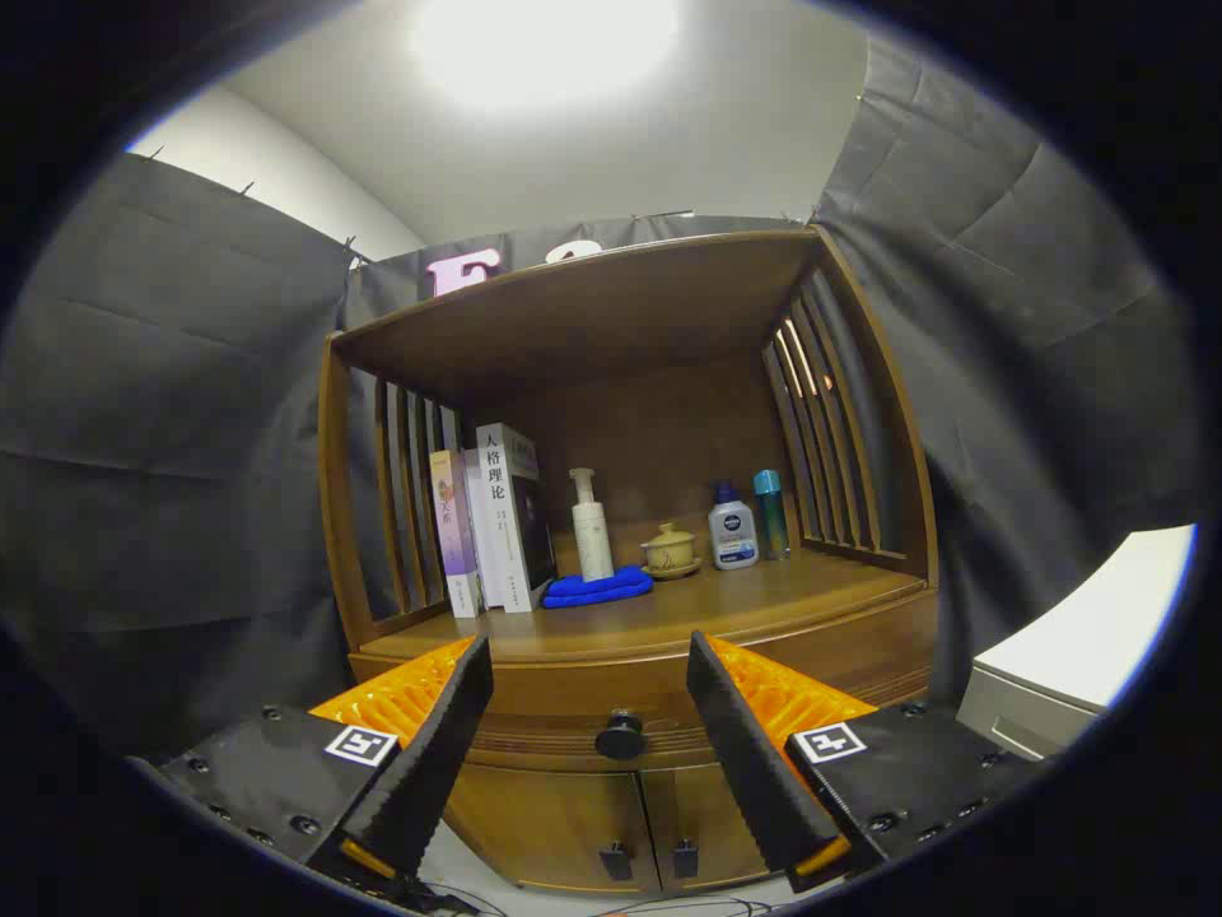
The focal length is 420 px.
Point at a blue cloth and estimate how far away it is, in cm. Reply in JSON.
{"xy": [572, 594], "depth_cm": 47.2}
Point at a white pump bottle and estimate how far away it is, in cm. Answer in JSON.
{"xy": [589, 511], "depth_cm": 55.6}
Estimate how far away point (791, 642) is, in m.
0.246
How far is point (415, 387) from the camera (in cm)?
57.0
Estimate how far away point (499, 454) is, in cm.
50.4
